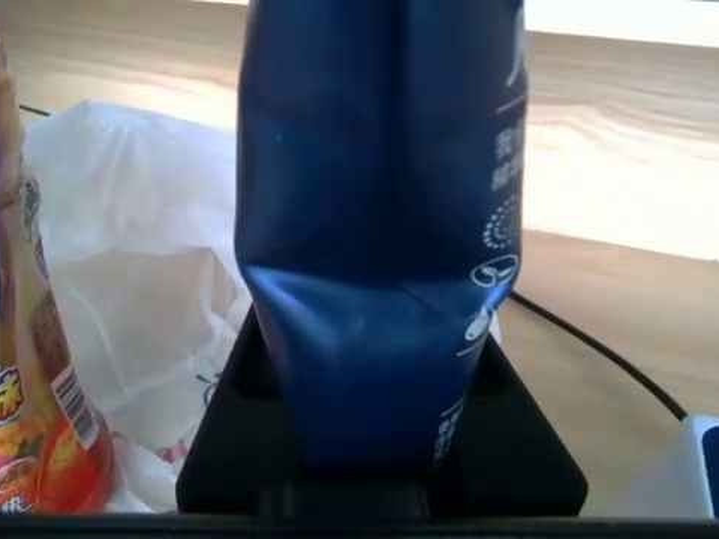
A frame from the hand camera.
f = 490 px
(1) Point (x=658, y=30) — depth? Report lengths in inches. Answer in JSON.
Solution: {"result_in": 9.6}
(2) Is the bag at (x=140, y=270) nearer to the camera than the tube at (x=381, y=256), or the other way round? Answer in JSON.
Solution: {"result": "tube"}
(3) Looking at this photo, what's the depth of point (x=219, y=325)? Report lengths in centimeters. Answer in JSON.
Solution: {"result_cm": 26.6}
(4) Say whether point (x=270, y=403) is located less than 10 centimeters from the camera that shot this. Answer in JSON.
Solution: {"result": true}
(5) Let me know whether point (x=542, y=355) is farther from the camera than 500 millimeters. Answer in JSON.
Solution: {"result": false}
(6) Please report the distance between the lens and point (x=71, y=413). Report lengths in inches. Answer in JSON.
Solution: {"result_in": 6.3}
